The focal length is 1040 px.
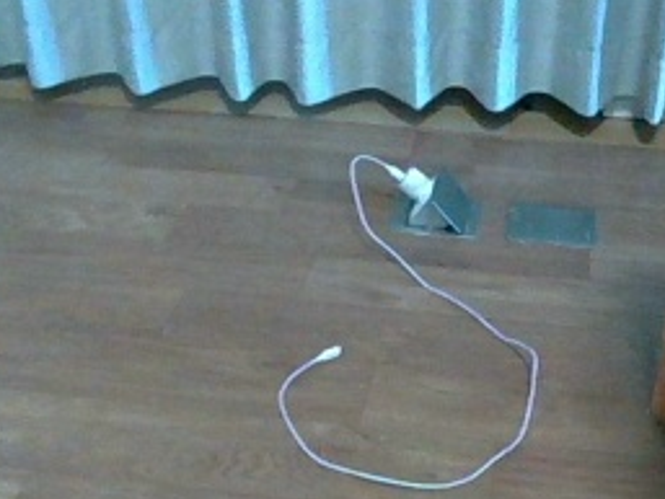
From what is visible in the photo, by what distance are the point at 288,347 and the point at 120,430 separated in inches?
8.53

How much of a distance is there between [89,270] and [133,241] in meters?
0.087

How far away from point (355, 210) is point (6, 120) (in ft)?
2.249

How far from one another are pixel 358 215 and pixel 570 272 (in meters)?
0.317

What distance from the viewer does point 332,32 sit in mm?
1759

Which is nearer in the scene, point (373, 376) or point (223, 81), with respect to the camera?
point (373, 376)

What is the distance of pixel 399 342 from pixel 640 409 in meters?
0.279

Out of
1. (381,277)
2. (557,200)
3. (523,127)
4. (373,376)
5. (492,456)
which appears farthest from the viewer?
(523,127)

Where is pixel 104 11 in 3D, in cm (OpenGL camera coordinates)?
(-36.9, 38.6, -178.2)

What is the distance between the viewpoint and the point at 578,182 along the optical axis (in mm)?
1556

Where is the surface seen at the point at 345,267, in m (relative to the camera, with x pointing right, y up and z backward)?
(0.018, -0.025, -1.323)

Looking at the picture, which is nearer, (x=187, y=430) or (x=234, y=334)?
(x=187, y=430)

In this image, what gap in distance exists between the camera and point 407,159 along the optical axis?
1.644 meters

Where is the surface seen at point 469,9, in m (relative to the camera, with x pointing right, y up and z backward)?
(0.224, 0.385, -1.706)

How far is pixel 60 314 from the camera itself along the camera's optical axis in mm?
1227

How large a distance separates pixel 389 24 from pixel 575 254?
23.12 inches

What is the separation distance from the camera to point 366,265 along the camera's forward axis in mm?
1322

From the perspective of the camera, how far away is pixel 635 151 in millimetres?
1674

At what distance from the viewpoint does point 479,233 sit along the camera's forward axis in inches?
55.27

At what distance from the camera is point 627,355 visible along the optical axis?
1121 mm

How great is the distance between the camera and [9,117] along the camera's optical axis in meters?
1.823

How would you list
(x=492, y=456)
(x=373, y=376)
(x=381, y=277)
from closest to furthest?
1. (x=492, y=456)
2. (x=373, y=376)
3. (x=381, y=277)
